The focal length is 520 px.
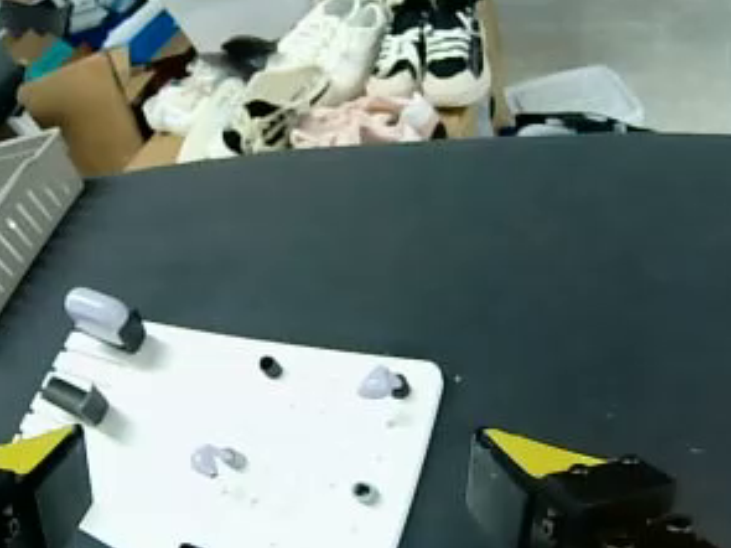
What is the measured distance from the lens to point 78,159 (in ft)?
5.208

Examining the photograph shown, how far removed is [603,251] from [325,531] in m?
0.227

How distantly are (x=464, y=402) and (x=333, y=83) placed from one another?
73.5 cm

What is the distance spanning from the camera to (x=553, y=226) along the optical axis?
327mm

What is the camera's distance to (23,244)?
0.473 metres

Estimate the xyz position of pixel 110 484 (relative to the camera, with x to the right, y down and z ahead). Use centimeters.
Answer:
(-15.7, 13.8, 28.5)

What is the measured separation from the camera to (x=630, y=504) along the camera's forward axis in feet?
0.221

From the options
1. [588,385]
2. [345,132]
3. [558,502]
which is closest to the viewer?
[558,502]

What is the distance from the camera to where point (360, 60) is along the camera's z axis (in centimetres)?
91.3

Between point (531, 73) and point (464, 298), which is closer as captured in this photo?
point (464, 298)

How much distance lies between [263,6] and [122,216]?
85.2 centimetres

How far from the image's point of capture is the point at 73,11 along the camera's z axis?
301.5cm

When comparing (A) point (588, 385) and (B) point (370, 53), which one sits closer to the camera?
(A) point (588, 385)

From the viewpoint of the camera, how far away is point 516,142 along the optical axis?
15.12 inches

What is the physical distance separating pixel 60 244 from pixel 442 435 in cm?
44.5

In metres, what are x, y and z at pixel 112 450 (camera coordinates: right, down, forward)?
(-0.162, 0.120, 0.302)

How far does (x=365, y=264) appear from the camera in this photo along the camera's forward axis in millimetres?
353
